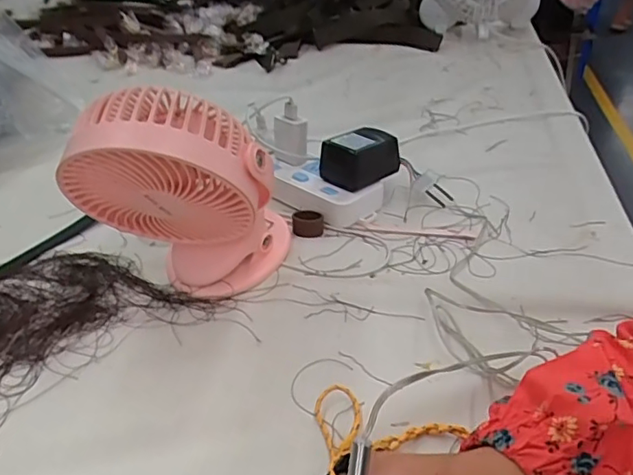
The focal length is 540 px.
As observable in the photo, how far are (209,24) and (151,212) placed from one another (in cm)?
66.1

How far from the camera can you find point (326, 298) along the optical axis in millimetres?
448

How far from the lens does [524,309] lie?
1.424 ft

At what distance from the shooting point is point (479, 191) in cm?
58.3

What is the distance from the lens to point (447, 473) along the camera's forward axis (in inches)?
9.76

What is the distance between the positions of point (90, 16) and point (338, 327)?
88.7 cm

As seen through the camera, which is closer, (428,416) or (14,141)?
(428,416)

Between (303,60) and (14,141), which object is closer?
(14,141)

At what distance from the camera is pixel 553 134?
2.197 feet

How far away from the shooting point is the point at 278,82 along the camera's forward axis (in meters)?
0.865

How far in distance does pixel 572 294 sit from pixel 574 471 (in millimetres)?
210

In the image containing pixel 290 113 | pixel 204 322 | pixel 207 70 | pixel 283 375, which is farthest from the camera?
pixel 207 70

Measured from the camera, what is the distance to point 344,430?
35.4 cm

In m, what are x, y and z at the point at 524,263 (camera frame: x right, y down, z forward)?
(0.184, 0.023, 0.477)

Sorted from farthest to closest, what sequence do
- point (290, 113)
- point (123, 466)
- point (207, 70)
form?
point (207, 70) → point (290, 113) → point (123, 466)

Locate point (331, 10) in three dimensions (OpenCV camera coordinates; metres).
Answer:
(0.026, -0.402, 0.956)

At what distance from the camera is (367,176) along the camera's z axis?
0.535 metres

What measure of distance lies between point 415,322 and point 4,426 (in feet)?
1.005

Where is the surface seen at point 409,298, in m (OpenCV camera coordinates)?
(0.077, 0.051, 0.448)

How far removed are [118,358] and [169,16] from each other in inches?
30.96

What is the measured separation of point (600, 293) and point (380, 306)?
184mm

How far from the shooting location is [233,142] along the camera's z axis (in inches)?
14.28

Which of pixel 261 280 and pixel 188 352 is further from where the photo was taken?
pixel 261 280
